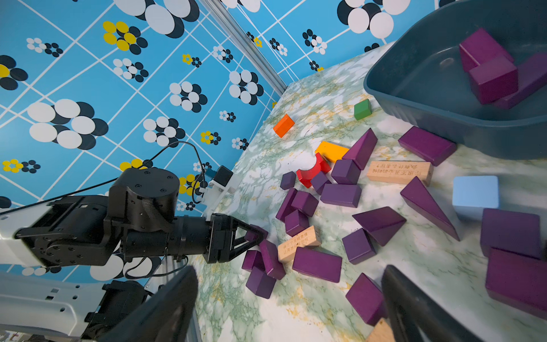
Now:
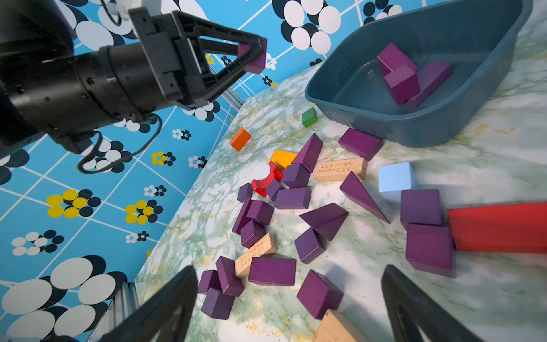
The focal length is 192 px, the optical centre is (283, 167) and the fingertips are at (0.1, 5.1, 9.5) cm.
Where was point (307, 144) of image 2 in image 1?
[361, 139]
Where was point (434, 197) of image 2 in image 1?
[532, 224]
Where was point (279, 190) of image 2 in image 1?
[325, 184]
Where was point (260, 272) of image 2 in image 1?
[304, 263]
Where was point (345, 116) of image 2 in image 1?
[410, 113]
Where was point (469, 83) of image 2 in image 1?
out of view
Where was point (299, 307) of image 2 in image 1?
[344, 305]
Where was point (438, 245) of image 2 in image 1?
[531, 280]
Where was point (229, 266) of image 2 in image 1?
[272, 250]
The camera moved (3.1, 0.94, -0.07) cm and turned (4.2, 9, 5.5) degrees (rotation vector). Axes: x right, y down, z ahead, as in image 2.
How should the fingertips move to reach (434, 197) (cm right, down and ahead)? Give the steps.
Match in image 1: (532, 224)
Lens distortion: small
Corrected for the turn = (532, 224) rotated by (-4.2, -9, -5.5) degrees = (472, 209)
Shift in x = 472 − 434 = 38 px
Pixels from centre = 472 − 283 = 189 px
Depth = (focal length × move right − pixels from centre × move ahead) / shift = (192 × 3.1 − 189 × (-0.07)) / 38 = (595.2 − (-13.23)) / 38 = 608.43 / 38 = 16.0 cm
Right of the camera = (x − centre x) × depth / focal length = (434 − 283) × 16.0 / 192 = 12.6 cm
Down from the camera = (y − centre y) × depth / focal length = (197 − 167) × 16.0 / 192 = 2.5 cm
Offset = (right, down, depth) − fingertips = (12.6, 2.5, 16.0) − (0.1, 5.1, 9.5) = (12.5, -2.6, 6.5) cm
Between the fingers? no
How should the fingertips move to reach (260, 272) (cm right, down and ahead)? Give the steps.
Match in image 1: (304, 263)
Lens distortion: small
Corrected for the turn = (304, 263) rotated by (-4.2, -9, -5.5) degrees = (284, 279)
Shift in x = 284 − 260 = 24 px
Pixels from centre = 284 − 283 = 1 px
Depth = (focal length × move right − pixels from centre × move ahead) / shift = (192 × 3.1 − 1 × (-0.07)) / 24 = (595.2 − (-0.07)) / 24 = 595.27 / 24 = 24.8 cm
Right of the camera ≈ -3.0 cm
Down from the camera ≈ 12.8 cm
Offset = (right, down, depth) − fingertips = (-3.0, 12.8, 24.8) − (0.1, 5.1, 9.5) = (-3.1, 7.7, 15.3) cm
Between the fingers? no
